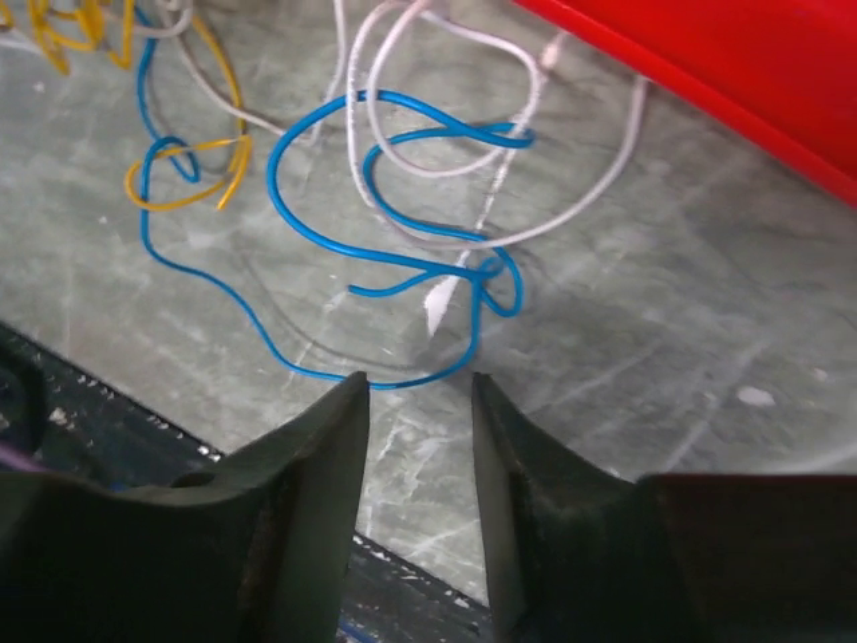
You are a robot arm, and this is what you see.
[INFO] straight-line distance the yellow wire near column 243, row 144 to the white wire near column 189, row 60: 26 mm
